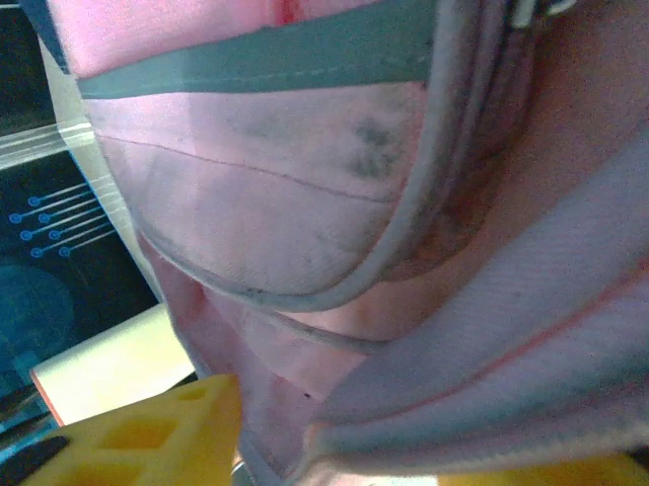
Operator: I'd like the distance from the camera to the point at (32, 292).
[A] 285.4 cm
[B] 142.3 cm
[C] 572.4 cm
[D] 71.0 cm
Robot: [D] 71.0 cm
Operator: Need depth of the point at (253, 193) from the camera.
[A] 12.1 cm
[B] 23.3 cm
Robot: [A] 12.1 cm
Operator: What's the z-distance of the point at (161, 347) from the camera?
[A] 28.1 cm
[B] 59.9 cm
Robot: [B] 59.9 cm
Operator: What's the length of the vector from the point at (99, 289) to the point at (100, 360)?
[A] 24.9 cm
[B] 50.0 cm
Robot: [A] 24.9 cm
